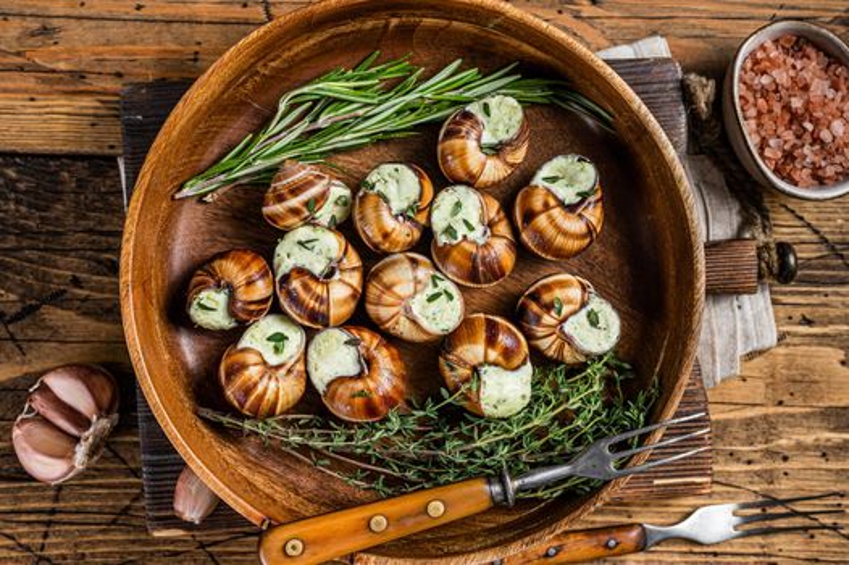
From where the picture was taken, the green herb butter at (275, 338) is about 51.3 cm away.
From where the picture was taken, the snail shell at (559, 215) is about 52.0 cm away.
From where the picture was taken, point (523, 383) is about 51.3 cm away.
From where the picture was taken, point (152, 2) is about 57.3 cm away.
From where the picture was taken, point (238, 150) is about 52.6 cm away.
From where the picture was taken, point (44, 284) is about 57.3 cm away.
